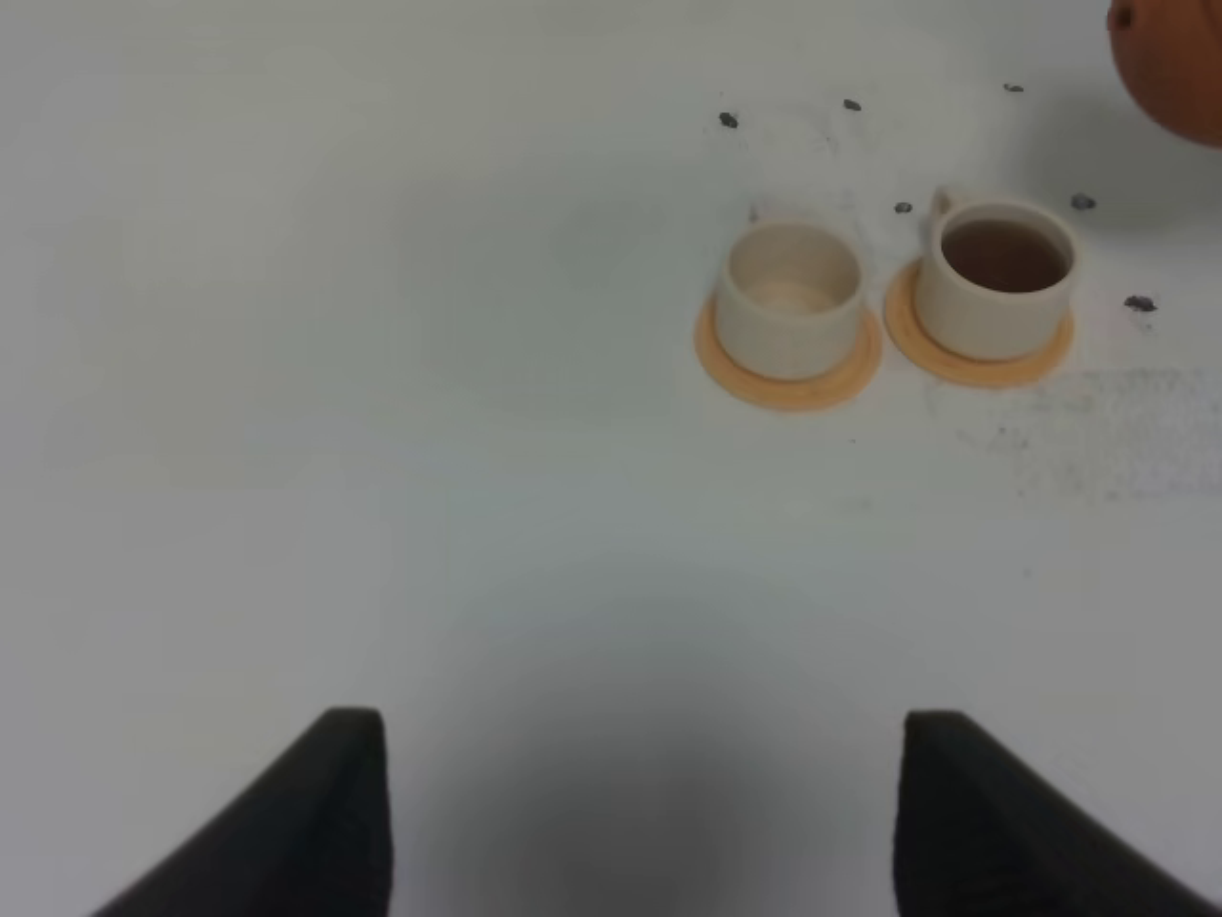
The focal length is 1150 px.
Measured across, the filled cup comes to 0.054m.
